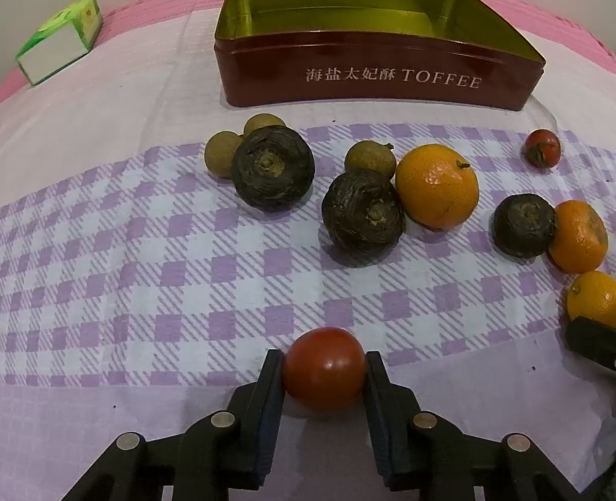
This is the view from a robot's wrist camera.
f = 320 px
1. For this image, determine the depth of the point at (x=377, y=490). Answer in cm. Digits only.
10.0
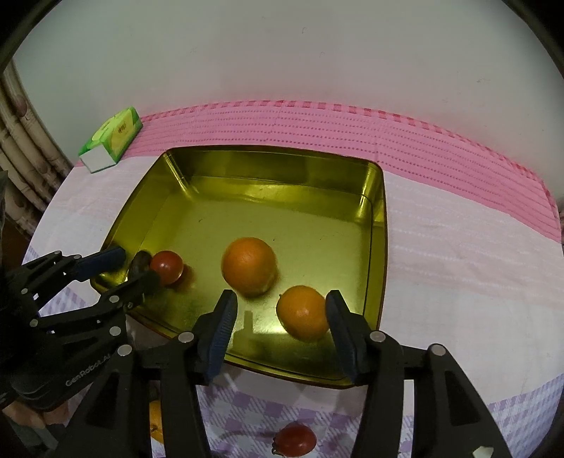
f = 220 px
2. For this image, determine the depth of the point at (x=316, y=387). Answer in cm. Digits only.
13.3
